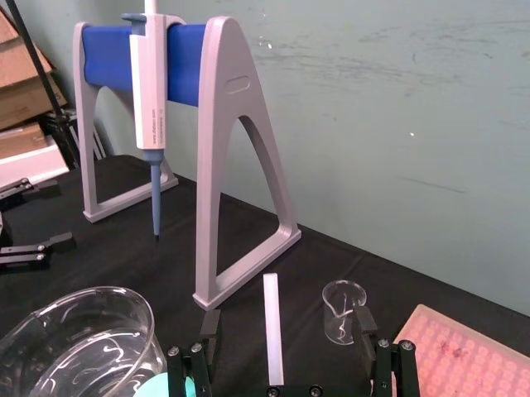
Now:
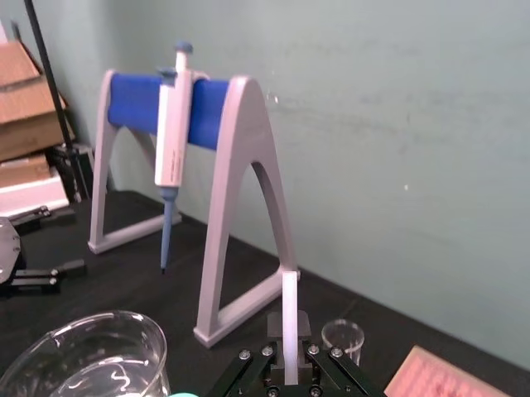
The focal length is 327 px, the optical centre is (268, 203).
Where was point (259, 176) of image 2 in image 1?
[249, 132]
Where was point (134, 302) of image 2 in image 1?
[131, 271]
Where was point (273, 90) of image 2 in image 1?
[266, 35]
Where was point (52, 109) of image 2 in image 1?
[36, 73]
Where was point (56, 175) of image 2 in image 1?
[53, 143]
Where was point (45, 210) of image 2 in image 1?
[27, 183]
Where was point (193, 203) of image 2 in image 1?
[190, 164]
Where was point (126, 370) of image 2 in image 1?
[118, 342]
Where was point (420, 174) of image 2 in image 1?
[426, 120]
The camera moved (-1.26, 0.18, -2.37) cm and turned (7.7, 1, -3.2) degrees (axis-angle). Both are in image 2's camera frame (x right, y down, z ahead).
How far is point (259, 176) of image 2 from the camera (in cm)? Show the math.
Match in image 1: (249, 132)
Lens distortion: small
Without the rotation = (249, 132) rotated by (-7.7, -1, 3.2) degrees = (246, 176)
Shift in x = 246 - 259 = -13 px
Pixels from centre = 246 - 268 = -22 px
Depth = (focal length * move right - pixels from centre * move ahead) / shift = (327 * (-1.26) - (-22) * (-2.37)) / (-13) = (-412.02 - 52.14) / (-13) = -464.16 / (-13) = 35.7 cm
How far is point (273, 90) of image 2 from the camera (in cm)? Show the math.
Match in image 1: (266, 35)
Lens distortion: small
Without the rotation = (266, 35) rotated by (-7.7, -1, 3.2) degrees = (268, 87)
Shift in x = 268 - 273 = -5 px, too small to triangulate
Depth ≈ 73.8 cm
